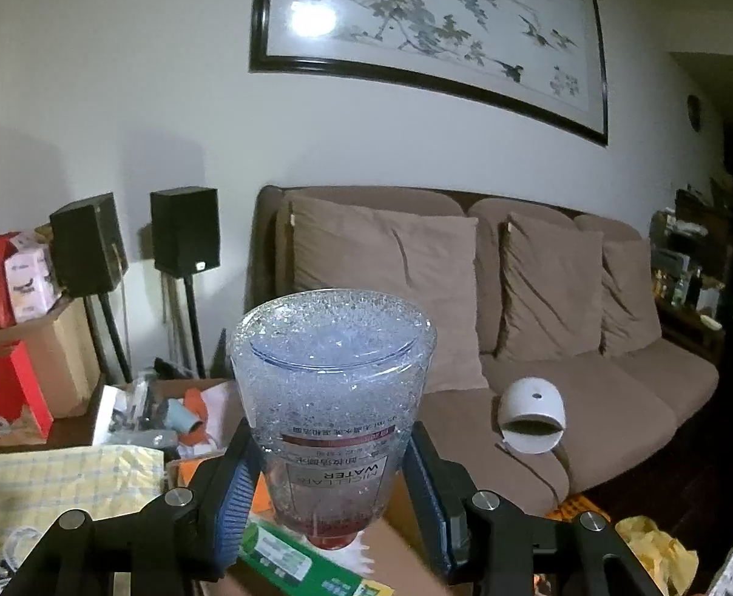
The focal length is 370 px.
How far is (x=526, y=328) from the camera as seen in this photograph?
3.758 ft

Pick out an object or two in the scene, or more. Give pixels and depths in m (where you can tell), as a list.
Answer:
- green carton (317,570): 0.221 m
- clear bottle (332,406)

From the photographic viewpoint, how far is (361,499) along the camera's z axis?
0.095 metres

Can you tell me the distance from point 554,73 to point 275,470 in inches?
73.08

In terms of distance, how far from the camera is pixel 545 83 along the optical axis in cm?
131.5

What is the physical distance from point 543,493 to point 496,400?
0.319 metres

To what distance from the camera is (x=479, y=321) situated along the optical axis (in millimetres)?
1139

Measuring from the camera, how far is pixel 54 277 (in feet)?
2.293

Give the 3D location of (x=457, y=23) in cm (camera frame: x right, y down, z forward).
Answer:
(37.1, -104.5, 110.8)

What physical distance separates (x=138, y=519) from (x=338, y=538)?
0.241 feet

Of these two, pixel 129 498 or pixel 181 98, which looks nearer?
pixel 129 498

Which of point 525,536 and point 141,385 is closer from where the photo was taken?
point 525,536

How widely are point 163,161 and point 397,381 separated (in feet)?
3.762

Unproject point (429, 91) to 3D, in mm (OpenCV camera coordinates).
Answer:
(237, -733, 1170)

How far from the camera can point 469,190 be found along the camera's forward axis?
4.383 ft

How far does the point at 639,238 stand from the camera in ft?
4.869

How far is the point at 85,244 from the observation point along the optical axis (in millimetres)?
671

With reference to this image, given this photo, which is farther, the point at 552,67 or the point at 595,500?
the point at 552,67
